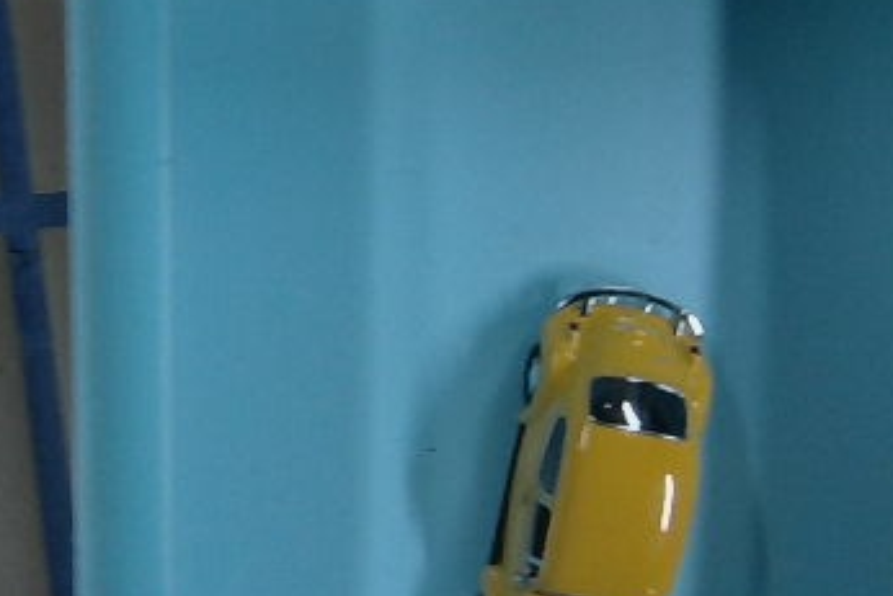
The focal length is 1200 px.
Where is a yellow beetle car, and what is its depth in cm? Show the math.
Position in the image: (594, 519)
Edges: (508, 485), (689, 525)
Apparent size = sqrt((689 - 508)^2 + (525 - 485)^2) = 185 px
Physical size ≈ 4.8 cm
Depth = focal length * physical size / apparent size = 1200 * 4.8 / 185 = 31.1 cm
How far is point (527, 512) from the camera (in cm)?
32.4
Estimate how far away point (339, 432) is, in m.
0.35
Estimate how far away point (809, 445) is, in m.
0.35
